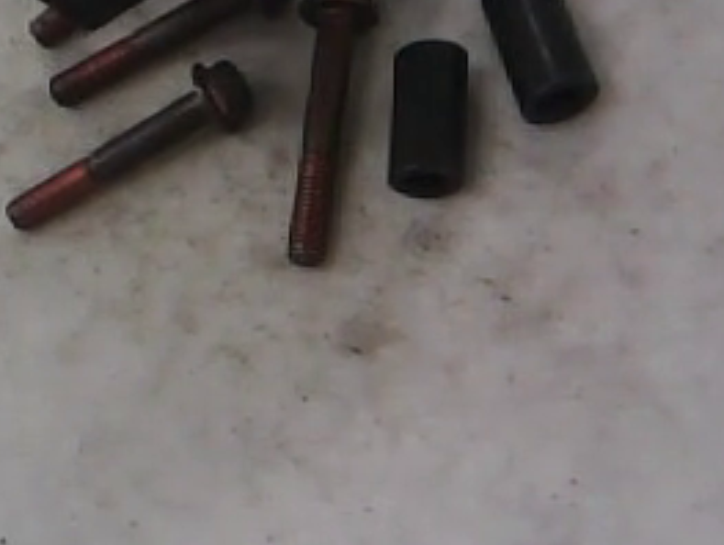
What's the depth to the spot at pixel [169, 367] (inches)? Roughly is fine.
13 inches
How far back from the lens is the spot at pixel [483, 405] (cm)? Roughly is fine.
31 centimetres
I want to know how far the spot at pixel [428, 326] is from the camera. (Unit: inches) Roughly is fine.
13 inches
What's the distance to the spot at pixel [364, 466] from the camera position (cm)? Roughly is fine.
31 centimetres
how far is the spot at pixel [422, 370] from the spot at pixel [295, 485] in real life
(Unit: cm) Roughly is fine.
4 centimetres
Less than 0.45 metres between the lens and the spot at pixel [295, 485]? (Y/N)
Y
